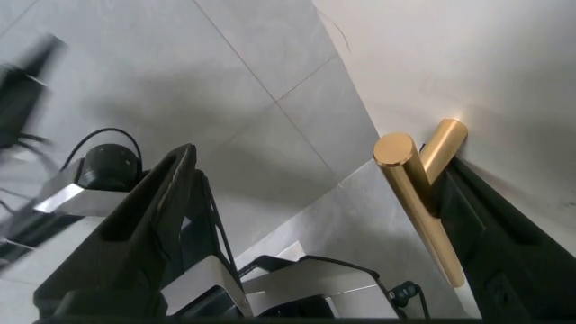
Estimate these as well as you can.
Looking at this photo, what's the depth of pixel [103, 139] (m)?
Answer:
0.607
